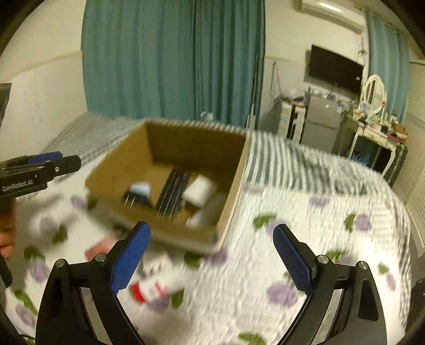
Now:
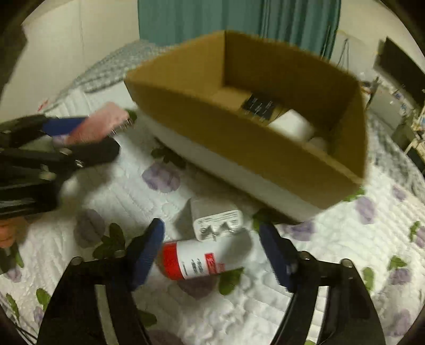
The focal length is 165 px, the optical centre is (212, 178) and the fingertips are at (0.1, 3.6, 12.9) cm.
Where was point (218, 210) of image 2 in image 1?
[155, 258]
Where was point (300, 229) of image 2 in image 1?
[217, 258]
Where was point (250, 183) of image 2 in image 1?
[171, 239]
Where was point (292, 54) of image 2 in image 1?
[194, 132]
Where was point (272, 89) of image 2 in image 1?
[187, 159]
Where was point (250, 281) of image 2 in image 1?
[189, 297]
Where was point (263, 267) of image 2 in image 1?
[195, 287]
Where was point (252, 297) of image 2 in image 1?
[192, 307]
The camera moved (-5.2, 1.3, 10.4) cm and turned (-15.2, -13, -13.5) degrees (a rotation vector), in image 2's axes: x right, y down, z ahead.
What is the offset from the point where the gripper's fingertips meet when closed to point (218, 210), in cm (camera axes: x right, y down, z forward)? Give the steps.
Same point in image 1: (155, 258)
Lens distortion: too large to triangulate
Depth by eye ≈ 12.8 cm
Right of the camera = (x − centre x) × depth / focal length = (218 − 212) × 12.8 / 165 = 0.5 cm
Down from the camera = (y − centre y) × depth / focal length = (210 − 178) × 12.8 / 165 = 2.5 cm
From the fingertips = (right, down, depth) − fingertips = (0.5, 2.5, 12.8) − (0.1, 3.6, 12.9) = (0.4, -1.1, -0.1) cm
Between the fingers? maybe
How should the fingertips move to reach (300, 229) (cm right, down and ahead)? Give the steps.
Same point in image 1: (217, 258)
Lens distortion: too large to triangulate
Depth by eye ≈ 14.4 cm
Right of the camera ≈ 8.9 cm
Down from the camera ≈ 5.2 cm
From the fingertips = (right, down, depth) − fingertips = (8.9, 5.2, 14.4) − (0.1, 3.6, 12.9) = (8.8, 1.6, 1.5) cm
Between the fingers? no
